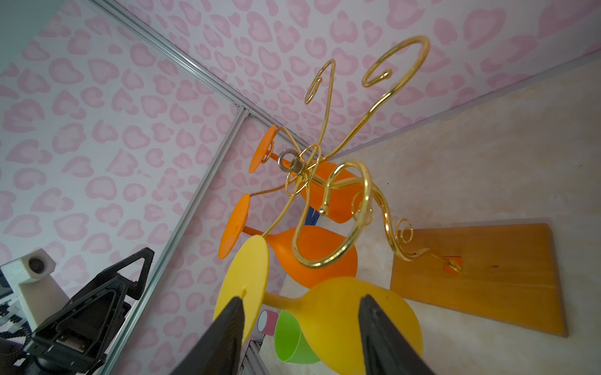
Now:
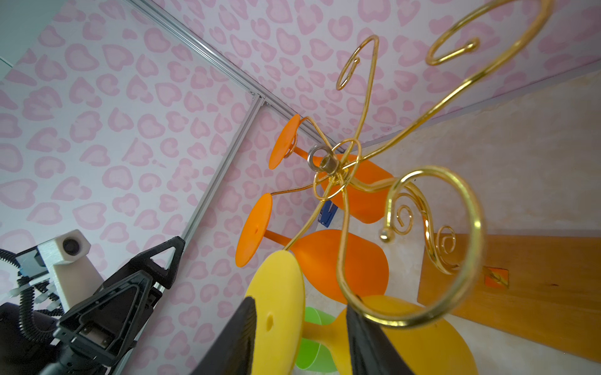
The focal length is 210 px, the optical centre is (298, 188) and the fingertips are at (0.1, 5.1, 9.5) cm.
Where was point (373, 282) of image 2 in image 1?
[343, 269]
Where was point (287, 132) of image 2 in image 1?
[264, 140]
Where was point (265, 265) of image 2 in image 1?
[242, 249]
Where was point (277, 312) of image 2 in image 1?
[250, 284]
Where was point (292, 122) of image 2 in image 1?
[269, 131]
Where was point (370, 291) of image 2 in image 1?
[338, 274]
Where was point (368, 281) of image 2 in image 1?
[339, 268]
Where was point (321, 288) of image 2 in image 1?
[296, 277]
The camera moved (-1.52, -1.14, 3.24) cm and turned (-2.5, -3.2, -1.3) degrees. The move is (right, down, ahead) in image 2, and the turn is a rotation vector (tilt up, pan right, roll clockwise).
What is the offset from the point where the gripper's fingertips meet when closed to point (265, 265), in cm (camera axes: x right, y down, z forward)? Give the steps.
Same point in image 1: (242, 249)
Lens distortion: small
Without the rotation = (242, 249) rotated by (2.5, 3.2, 1.3) degrees = (254, 237)
Disparity in y = 237 − 265 = -28 px
Pixels from centre = 237 − 188 = 49 px
Depth = (focal length × move down − pixels from centre × move ahead) / disparity = (210 × (-1.14) − 49 × 3.24) / (-28) = (-239.4 − 158.76) / (-28) = -398.16 / (-28) = 14.2 cm
Right of the camera ≈ -2.2 cm
Down from the camera ≈ 4.8 cm
From the fingertips = (right, down, depth) − fingertips = (-2.2, 4.8, 14.2) − (0.1, 5.1, 9.5) = (-2.3, -0.3, 4.7) cm
Between the fingers? no
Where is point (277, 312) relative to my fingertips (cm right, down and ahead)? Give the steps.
Same point in image 1: (250, 284)
Lens distortion: small
Without the rotation = (250, 284) rotated by (2.5, 3.2, 1.3) degrees = (261, 271)
Disparity in y = 271 − 312 = -41 px
Pixels from centre = 271 − 188 = 83 px
Depth = (focal length × move down − pixels from centre × move ahead) / disparity = (210 × (-1.14) − 83 × 3.24) / (-41) = (-239.4 − 268.92) / (-41) = -508.32 / (-41) = 12.4 cm
Right of the camera ≈ -1.3 cm
Down from the camera ≈ 6.9 cm
From the fingertips = (right, down, depth) − fingertips = (-1.3, 6.9, 12.4) − (0.1, 5.1, 9.5) = (-1.4, 1.8, 2.9) cm
Between the fingers? no
